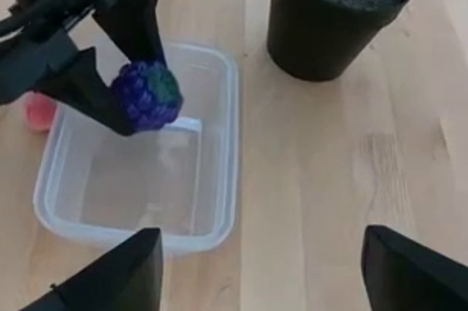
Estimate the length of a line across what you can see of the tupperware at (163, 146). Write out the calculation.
Actual span ≈ 12.5 cm
Opposite edges: (49, 136), (238, 153)
Apparent span = √((238 - 49)² + (153 - 136)²) = 190 px
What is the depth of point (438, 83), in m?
0.488
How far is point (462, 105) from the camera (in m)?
0.476
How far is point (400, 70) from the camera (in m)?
0.489
